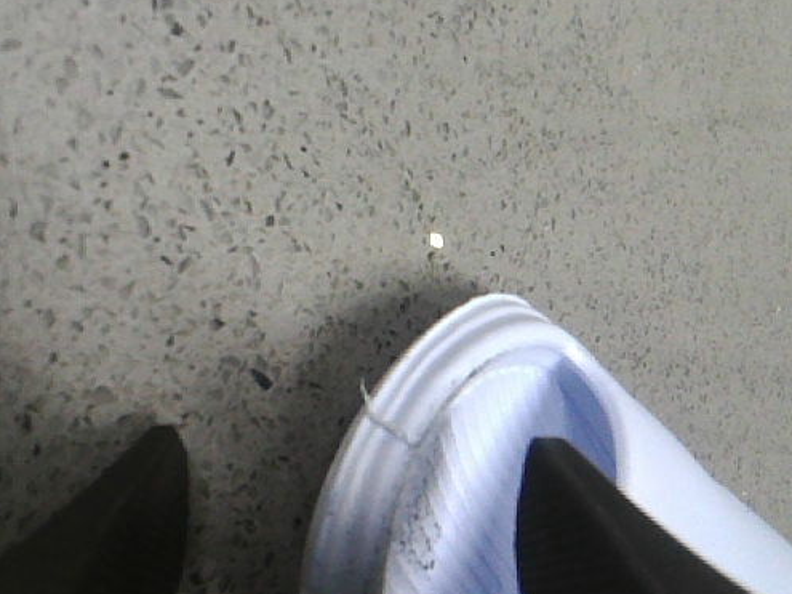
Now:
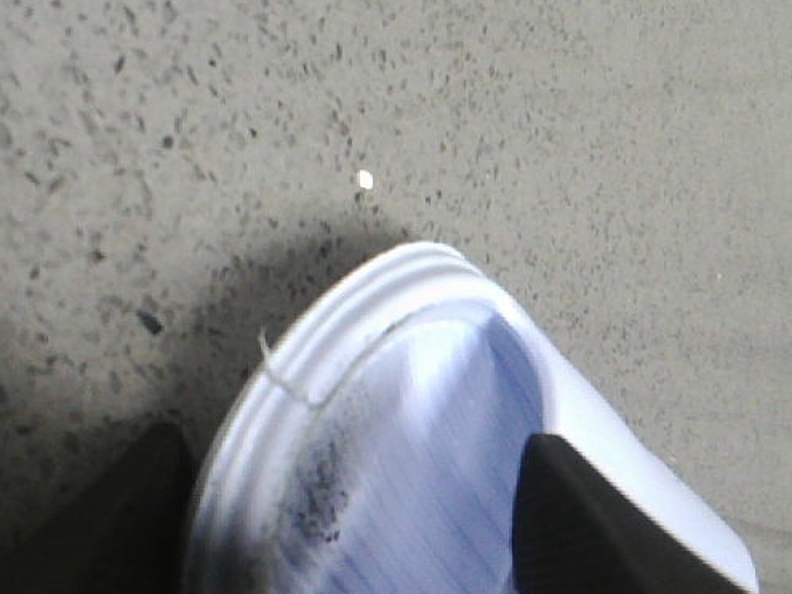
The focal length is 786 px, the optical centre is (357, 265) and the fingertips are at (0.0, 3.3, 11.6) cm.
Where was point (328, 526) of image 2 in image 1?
[425, 555]
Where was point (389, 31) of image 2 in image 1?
[451, 105]
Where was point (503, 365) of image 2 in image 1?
[573, 405]
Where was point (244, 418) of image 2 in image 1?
[352, 456]
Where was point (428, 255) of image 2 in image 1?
[499, 305]
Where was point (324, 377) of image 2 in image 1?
[418, 418]
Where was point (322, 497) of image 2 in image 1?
[419, 527]
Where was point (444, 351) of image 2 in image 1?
[518, 393]
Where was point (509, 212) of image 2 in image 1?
[568, 260]
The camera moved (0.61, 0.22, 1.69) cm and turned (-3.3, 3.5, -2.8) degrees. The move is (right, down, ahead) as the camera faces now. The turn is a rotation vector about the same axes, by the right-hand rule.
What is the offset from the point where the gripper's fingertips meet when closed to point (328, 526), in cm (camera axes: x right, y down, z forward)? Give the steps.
In image 1: (425, 555)
Lens distortion: small
Corrected for the turn = (425, 555) rotated by (3.3, -3.5, 2.8) degrees = (363, 506)
Disparity in x = 363 - 328 = 35 px
Pixels from centre = 363 - 357 = 6 px
Depth = (focal length * move right - pixels from centre * move ahead) / disparity = (786 * 0.61 - 6 * 1.69) / 35 = (479.46 - 10.14) / 35 = 469.32 / 35 = 13.4 cm
Right of the camera = (x - centre x) * depth / focal length = (328 - 357) * 13.4 / 786 = -0.5 cm
Down from the camera = (y - centre y) * depth / focal length = (526 - 265) * 13.4 / 786 = 4.4 cm
From the fingertips = (right, down, depth) - fingertips = (-0.5, 4.4, 13.4) - (0.0, 3.3, 11.6) = (-0.5, 1.1, 1.8) cm
Between the fingers? maybe
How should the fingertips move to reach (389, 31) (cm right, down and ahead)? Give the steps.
In image 1: (451, 105)
Lens distortion: small
Corrected for the turn = (451, 105) rotated by (3.3, -3.5, 2.8) degrees = (412, 62)
Disparity in y = 62 - 31 = 31 px
Pixels from centre = 62 - 265 = -203 px
Depth = (focal length * move down - pixels from centre * move ahead) / disparity = (786 * 0.22 - (-203) * 1.69) / 31 = (172.92 - (-343.07)) / 31 = 515.99 / 31 = 16.6 cm
Right of the camera = (x - centre x) * depth / focal length = (389 - 357) * 16.6 / 786 = 0.7 cm
Down from the camera = (y - centre y) * depth / focal length = (31 - 265) * 16.6 / 786 = -4.9 cm
From the fingertips = (right, down, depth) - fingertips = (0.7, -4.9, 16.6) - (0.0, 3.3, 11.6) = (0.7, -8.2, 5.0) cm
Between the fingers? no
